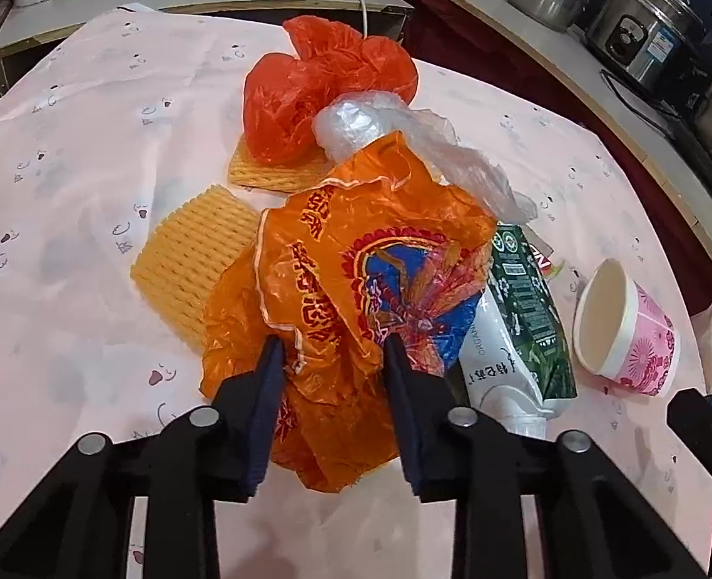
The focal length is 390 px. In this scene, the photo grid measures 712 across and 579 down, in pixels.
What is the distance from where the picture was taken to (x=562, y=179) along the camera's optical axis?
0.321 meters

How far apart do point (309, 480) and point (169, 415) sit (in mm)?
69

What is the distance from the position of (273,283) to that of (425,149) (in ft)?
0.291

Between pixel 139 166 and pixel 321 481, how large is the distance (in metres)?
0.204

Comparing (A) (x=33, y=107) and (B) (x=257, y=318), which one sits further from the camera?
(A) (x=33, y=107)

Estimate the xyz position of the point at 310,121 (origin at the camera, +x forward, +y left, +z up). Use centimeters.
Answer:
(18.8, 2.4, 8.8)

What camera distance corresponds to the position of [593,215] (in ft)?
1.011

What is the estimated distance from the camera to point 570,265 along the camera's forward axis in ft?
0.865

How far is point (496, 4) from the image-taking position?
0.566 metres

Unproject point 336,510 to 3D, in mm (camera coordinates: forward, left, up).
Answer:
(145, 7, -95)

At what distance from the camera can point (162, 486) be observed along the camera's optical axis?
5.8cm

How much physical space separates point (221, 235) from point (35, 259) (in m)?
0.117

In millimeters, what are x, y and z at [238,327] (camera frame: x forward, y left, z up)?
(123, 39, -13)

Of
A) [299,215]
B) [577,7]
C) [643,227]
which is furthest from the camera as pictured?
[577,7]

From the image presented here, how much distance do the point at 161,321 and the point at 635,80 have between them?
913 millimetres

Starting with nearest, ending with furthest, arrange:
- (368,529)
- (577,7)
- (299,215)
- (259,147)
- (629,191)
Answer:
(299,215)
(368,529)
(259,147)
(629,191)
(577,7)

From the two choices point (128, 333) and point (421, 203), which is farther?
point (128, 333)

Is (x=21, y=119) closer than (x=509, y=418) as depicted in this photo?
No

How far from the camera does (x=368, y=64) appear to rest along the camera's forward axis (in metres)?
0.207

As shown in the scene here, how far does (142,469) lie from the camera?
0.068 m

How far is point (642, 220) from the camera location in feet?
1.105

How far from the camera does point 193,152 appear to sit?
0.219 metres

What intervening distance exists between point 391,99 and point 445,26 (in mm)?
586
